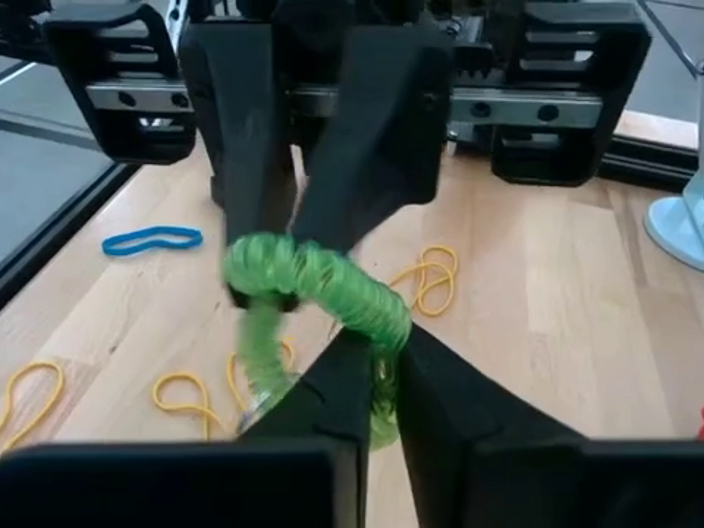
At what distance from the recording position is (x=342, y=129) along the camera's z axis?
0.387ft

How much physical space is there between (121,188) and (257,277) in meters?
0.41

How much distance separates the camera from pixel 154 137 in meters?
0.18

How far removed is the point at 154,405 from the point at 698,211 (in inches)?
20.08

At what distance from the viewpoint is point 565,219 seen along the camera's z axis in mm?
477

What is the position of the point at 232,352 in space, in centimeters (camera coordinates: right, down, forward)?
(-8.3, 6.2, 33.0)

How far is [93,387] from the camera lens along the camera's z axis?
0.30 meters

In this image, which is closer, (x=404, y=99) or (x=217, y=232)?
(x=404, y=99)

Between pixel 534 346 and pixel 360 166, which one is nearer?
pixel 360 166

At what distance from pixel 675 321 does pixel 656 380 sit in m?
0.07

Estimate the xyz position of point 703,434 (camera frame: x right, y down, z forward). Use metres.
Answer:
(0.200, 0.097, 0.275)

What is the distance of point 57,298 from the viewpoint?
346 mm

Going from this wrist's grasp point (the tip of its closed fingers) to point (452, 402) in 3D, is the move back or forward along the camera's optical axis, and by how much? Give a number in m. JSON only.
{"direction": "back", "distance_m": 0.041}

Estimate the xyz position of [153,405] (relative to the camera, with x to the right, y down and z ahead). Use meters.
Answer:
(-0.125, 0.089, 0.296)

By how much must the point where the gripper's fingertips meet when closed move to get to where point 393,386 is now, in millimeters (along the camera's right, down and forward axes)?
(1, 7, -13)

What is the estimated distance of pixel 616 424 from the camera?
0.32 m

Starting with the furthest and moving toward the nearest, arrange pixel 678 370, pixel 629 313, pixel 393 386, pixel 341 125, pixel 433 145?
pixel 629 313
pixel 678 370
pixel 433 145
pixel 341 125
pixel 393 386

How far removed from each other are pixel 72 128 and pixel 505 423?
232.9 cm

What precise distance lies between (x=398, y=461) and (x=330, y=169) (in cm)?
22.8

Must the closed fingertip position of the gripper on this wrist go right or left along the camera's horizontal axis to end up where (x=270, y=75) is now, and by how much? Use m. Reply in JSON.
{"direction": "left", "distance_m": 0.030}

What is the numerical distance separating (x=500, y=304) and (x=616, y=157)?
27.9 centimetres

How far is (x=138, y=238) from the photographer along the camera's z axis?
39.6 centimetres

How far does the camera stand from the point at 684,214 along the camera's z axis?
18.90 inches

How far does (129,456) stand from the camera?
33 millimetres

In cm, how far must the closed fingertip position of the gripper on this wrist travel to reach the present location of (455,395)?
4.0

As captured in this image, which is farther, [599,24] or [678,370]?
[678,370]

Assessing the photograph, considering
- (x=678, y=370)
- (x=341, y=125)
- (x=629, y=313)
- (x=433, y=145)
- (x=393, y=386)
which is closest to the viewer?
(x=393, y=386)
